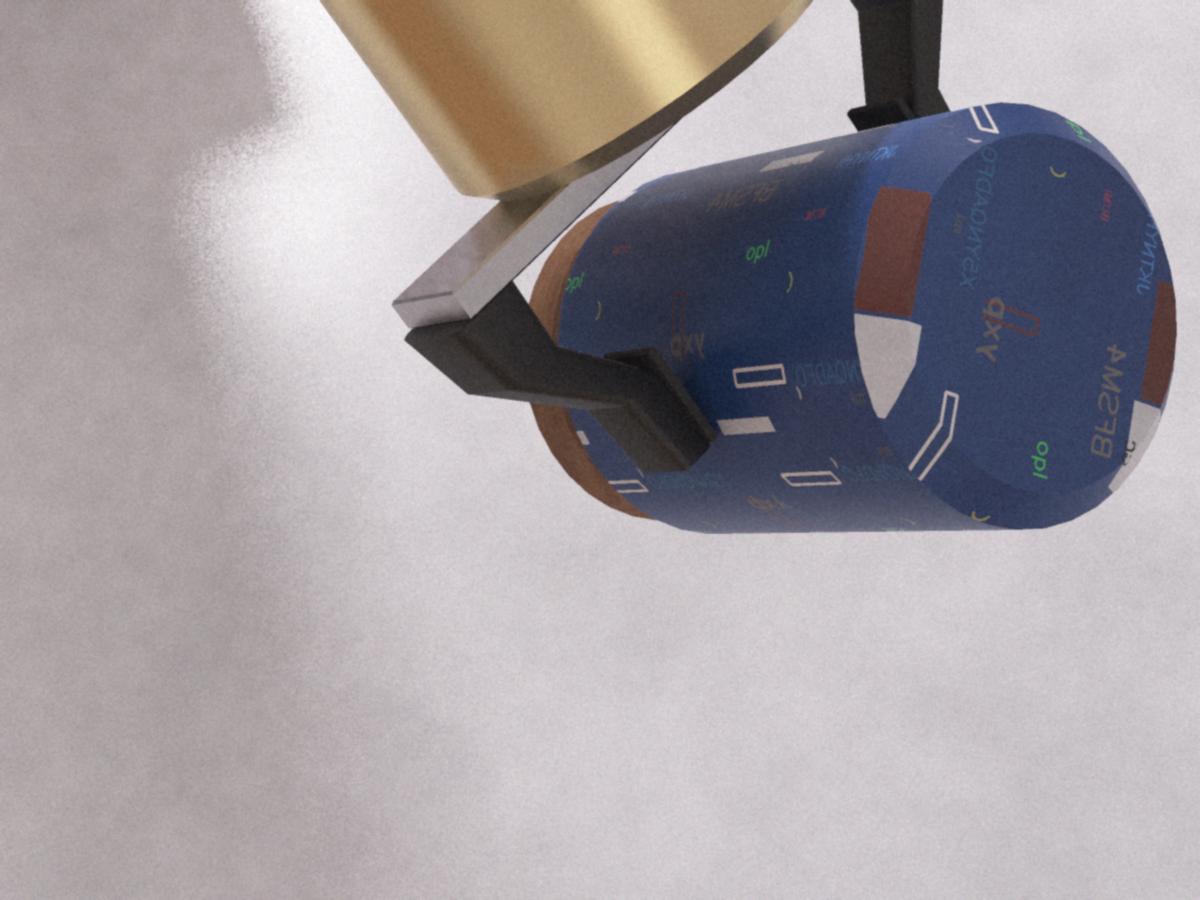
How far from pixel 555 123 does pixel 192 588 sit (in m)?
0.282

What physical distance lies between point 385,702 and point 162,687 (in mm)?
57

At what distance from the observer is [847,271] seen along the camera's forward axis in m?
0.418

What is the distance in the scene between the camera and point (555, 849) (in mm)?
635

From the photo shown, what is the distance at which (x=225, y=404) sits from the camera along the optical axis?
0.700 metres

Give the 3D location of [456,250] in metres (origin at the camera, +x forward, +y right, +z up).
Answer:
(0.443, -0.025, 0.034)

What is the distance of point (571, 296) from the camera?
49.0 centimetres

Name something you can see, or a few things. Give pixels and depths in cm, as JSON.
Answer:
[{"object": "jar", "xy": [880, 329], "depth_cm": 41.4}]

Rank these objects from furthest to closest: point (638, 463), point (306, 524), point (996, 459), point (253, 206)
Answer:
point (253, 206) → point (306, 524) → point (638, 463) → point (996, 459)

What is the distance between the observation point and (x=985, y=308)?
42.3cm

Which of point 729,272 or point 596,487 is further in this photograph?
point 596,487

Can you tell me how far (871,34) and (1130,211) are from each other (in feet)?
0.242

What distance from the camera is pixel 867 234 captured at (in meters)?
0.417

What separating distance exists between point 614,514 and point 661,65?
0.907 ft

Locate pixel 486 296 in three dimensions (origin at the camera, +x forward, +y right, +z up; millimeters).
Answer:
(426, -19, 25)

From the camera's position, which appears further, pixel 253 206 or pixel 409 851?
pixel 253 206

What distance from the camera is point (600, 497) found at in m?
0.514

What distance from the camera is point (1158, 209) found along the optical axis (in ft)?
2.403
